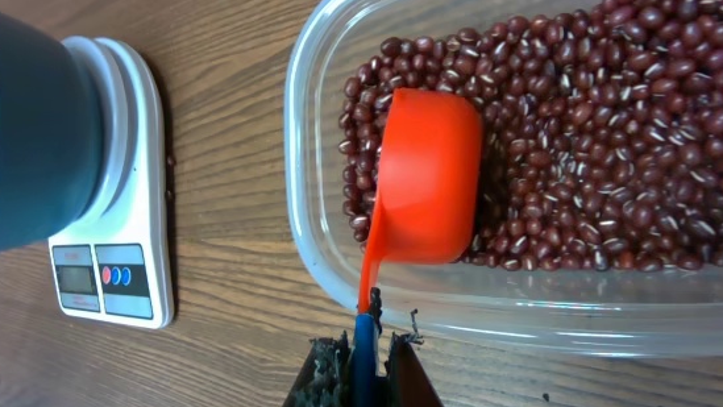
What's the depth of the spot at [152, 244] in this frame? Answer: It's 30.1 cm away.
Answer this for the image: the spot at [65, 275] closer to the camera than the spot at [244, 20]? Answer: No
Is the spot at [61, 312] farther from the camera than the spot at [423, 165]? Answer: Yes
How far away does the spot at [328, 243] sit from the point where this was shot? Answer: Its depth is about 15.2 cm.
